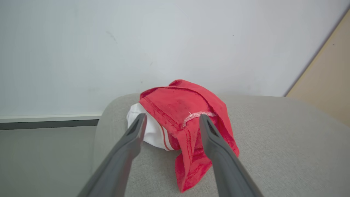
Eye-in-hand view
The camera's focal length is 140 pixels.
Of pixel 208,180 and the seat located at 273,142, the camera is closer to pixel 208,180.
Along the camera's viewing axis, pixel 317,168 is 0.253 metres out.
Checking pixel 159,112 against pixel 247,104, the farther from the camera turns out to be pixel 247,104.
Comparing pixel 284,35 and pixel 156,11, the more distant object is pixel 284,35.
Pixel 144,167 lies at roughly 0.204 metres from the camera.
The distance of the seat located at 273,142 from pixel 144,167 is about 0.279 metres.
